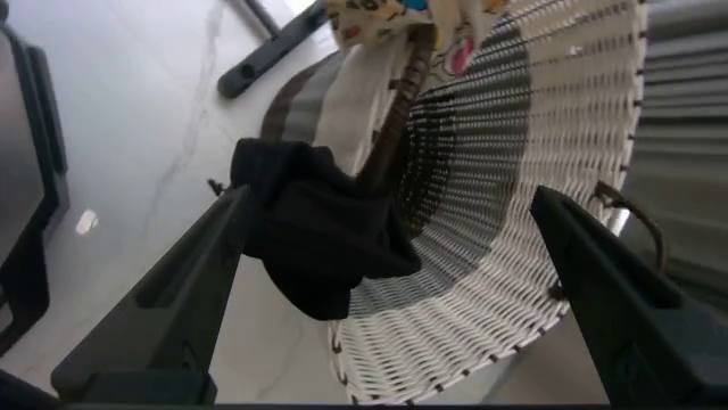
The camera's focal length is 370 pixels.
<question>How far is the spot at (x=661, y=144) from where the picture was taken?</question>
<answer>about 868 mm</answer>
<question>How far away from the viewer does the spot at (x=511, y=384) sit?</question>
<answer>about 1121 mm</answer>
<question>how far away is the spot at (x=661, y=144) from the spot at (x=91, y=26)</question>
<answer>about 1176 mm</answer>
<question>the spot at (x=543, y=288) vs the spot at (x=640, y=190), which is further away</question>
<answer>the spot at (x=640, y=190)</answer>
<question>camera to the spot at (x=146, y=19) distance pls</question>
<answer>about 578 mm</answer>
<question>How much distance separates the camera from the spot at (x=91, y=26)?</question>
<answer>about 549 mm</answer>
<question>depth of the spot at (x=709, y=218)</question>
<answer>about 952 mm</answer>
